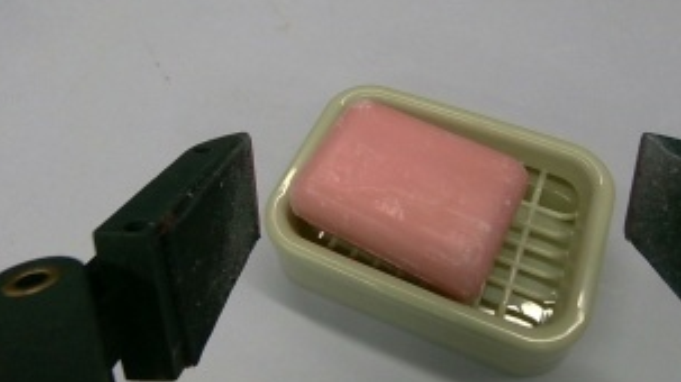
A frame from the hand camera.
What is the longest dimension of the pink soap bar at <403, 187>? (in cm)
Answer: Roughly 7.4 cm
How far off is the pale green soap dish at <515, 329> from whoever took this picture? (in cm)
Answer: Roughly 15.7 cm
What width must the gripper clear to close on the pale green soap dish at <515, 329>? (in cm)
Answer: Roughly 12.0 cm
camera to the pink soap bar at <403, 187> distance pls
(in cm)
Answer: Roughly 17.3 cm
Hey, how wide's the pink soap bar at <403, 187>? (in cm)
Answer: Roughly 5.2 cm
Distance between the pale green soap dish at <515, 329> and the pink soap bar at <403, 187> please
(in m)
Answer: Roughly 0.059 m
